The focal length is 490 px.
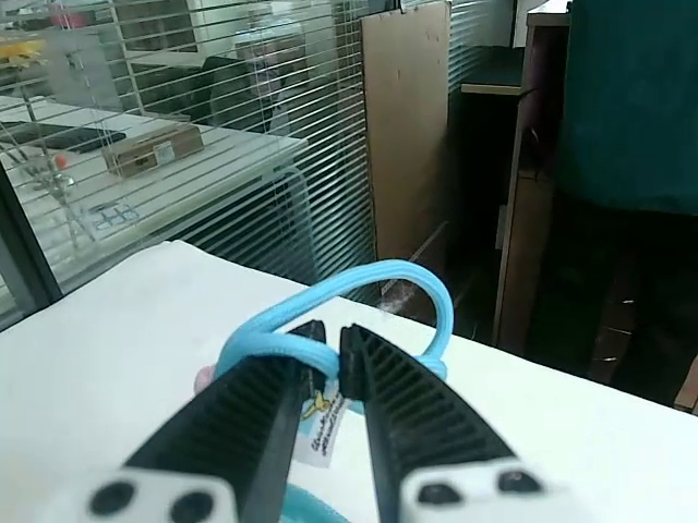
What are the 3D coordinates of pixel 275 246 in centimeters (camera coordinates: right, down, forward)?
(-18.6, -3.4, 109.4)

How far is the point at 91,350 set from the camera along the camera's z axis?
0.56 meters

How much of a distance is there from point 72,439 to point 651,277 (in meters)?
0.99

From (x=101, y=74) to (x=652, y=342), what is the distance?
3.694ft

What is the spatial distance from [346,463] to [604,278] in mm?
801

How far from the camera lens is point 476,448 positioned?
88 mm

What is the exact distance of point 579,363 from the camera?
3.822 ft

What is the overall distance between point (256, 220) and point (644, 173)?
71.8 cm

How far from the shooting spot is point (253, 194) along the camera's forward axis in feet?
3.29

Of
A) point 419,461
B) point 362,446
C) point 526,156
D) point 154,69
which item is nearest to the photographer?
point 419,461

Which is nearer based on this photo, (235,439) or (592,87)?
(235,439)

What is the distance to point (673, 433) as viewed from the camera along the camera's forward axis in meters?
0.43

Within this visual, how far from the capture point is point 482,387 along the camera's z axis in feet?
1.58

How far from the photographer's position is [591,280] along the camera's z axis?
1.02 m

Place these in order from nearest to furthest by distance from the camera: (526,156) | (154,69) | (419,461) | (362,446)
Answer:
(419,461), (362,446), (154,69), (526,156)

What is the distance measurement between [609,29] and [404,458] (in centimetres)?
86.1

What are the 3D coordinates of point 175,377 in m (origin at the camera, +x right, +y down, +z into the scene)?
(-0.191, 0.120, 0.513)

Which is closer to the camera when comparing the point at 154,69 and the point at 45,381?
the point at 45,381

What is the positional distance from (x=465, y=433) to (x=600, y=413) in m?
0.42

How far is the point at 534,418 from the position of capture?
44.7 cm

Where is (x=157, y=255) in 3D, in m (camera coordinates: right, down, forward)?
(-0.297, -0.009, 0.729)

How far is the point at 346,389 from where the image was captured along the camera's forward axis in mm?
122

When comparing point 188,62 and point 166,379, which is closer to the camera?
point 166,379
